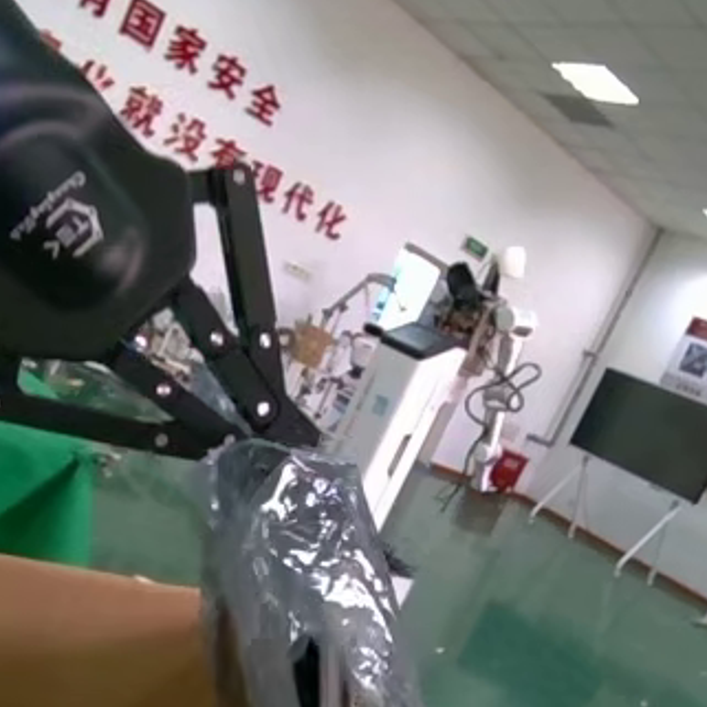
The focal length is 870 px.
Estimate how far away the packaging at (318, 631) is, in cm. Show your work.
True size: about 4.6 cm
Opposite edges: (213, 661), (396, 610)
Size in pixels = sqrt((396 - 213)^2 + (661 - 610)^2) = 190 px
Depth = focal length * true size / size in pixels = 870 * 4.6 / 190 = 21.1 cm
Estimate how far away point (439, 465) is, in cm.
705.6
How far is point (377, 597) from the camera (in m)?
0.209
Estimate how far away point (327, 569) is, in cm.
20.8
